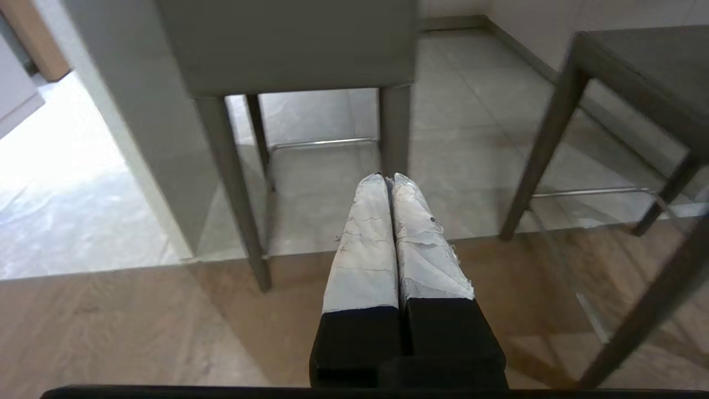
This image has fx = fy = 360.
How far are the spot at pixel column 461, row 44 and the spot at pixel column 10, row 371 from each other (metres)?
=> 2.430
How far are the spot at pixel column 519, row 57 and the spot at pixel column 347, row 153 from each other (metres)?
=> 1.306
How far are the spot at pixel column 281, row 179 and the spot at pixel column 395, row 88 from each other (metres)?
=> 0.767
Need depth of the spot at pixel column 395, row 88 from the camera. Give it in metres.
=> 0.619
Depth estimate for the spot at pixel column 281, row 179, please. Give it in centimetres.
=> 129.8
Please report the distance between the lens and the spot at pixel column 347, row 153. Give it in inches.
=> 55.7
